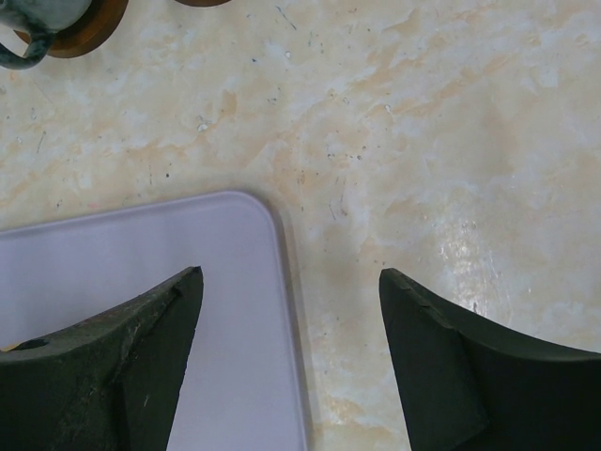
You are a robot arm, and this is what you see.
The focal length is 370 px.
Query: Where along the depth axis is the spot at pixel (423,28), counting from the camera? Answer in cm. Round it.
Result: 25 cm, roughly.
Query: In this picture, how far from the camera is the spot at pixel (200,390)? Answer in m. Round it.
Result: That's 0.27 m.
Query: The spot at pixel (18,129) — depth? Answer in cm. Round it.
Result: It's 31 cm away.
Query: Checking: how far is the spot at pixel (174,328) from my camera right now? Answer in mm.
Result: Approximately 118 mm.
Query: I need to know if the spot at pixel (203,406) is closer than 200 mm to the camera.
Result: no
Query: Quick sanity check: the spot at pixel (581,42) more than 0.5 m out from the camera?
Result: no
